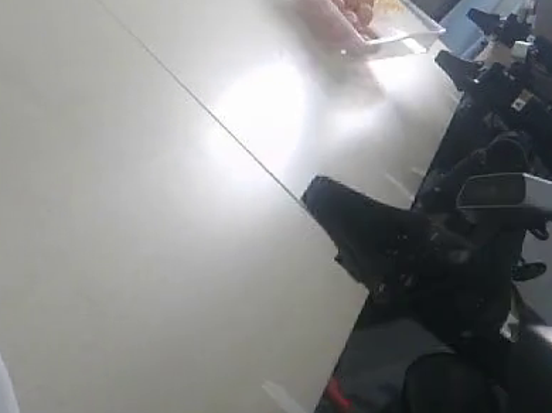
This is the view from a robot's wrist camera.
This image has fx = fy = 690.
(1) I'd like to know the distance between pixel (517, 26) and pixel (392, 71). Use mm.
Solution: Approximately 298 mm.
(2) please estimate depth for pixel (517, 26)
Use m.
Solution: I'd estimate 1.584 m.
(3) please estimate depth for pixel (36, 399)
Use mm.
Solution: I'd say 486 mm.
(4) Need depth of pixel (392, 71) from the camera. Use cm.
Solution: It's about 155.3 cm away.
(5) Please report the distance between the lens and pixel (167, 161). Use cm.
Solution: 77.6 cm.
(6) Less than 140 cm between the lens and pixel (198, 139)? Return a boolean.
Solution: True
